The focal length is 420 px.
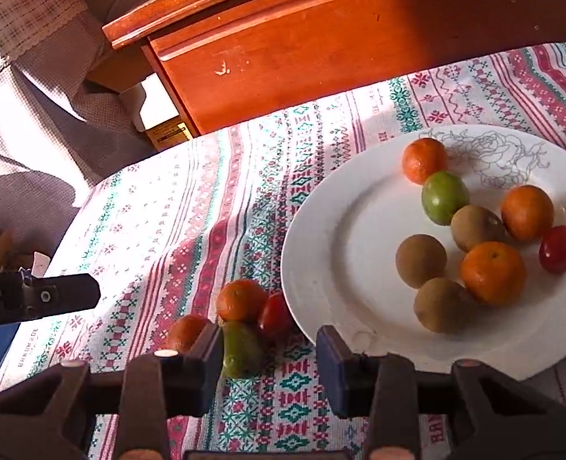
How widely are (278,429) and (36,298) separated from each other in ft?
0.43

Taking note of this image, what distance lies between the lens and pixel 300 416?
0.651 feet

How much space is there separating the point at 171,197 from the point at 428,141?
0.25 meters

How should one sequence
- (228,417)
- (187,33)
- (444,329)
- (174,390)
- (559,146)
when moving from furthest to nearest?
(187,33) > (559,146) > (228,417) > (444,329) > (174,390)

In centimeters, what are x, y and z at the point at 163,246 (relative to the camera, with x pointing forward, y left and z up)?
(35.0, 10.0, -1.3)

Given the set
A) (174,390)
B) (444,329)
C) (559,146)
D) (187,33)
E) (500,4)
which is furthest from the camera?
(187,33)

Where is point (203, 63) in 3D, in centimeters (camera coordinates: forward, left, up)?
(40.6, 8.0, 17.0)

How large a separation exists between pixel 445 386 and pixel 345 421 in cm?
11.8

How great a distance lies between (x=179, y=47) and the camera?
15.54 inches

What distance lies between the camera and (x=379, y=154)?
0.31m

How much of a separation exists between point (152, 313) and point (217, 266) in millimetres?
60

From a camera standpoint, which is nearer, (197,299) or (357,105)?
(197,299)

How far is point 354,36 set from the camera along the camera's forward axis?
368mm

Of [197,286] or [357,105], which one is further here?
[357,105]

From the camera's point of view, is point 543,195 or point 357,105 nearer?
point 543,195

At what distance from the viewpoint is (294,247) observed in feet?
0.87

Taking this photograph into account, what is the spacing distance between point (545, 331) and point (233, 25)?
1.184 feet

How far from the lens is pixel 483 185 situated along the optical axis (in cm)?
25.8

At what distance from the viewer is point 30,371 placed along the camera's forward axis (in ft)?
0.96

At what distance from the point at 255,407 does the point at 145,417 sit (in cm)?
15.7

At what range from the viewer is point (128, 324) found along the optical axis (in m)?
0.29

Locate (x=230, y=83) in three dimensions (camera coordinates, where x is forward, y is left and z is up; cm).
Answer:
(41.8, 5.3, 15.0)

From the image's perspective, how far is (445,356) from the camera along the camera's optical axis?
182 mm
